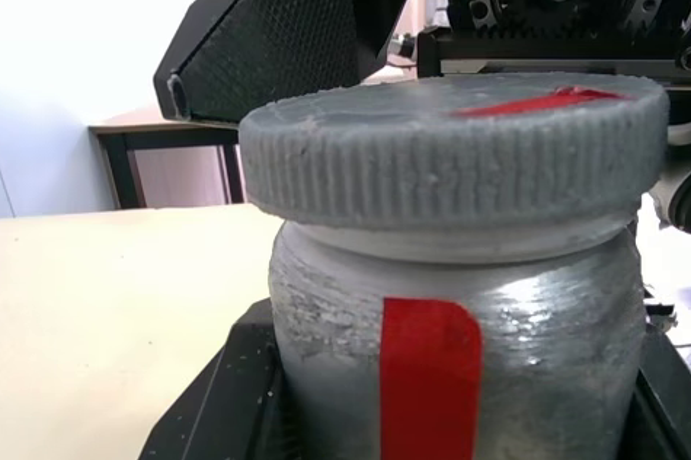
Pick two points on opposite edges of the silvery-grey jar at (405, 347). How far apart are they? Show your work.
Actual span ~ 4.2 cm
Edge pixels: (278, 347), (637, 347)
Span in the image = 637 - 278 = 359 px
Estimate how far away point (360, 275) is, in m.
0.061
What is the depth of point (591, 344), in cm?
6.1
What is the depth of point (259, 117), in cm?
6.3
